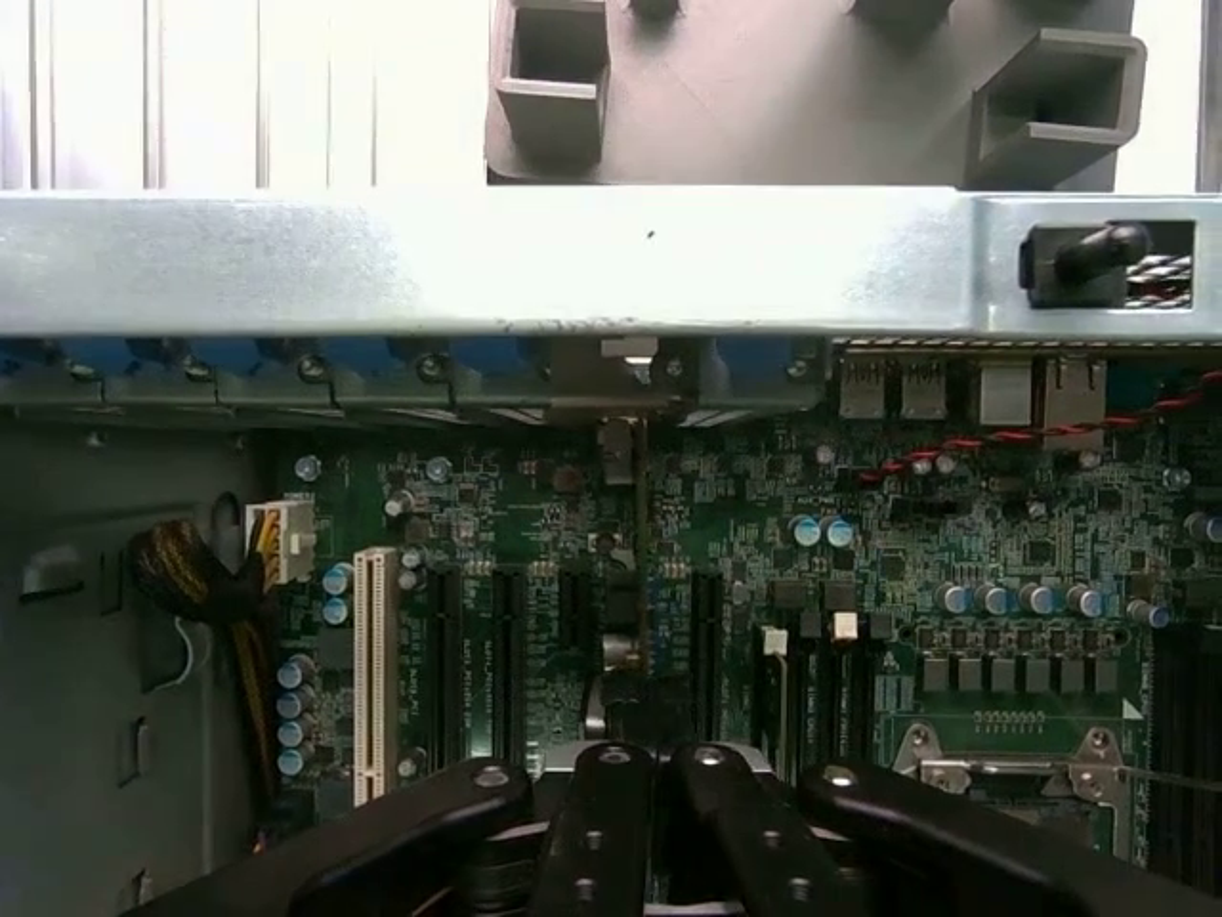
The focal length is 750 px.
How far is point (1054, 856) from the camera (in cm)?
8.2
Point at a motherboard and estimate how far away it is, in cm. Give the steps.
Location: (948, 621)
Opposite edges: (281, 624), (1153, 637)
Apparent size = √((1153 - 281)² + (637 - 624)²) = 872 px
True size ≈ 27.3 cm
Depth = focal length × true size / apparent size = 750 × 27.3 / 872 = 23.5 cm
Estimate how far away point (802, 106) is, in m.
0.246
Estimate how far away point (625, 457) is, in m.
0.222
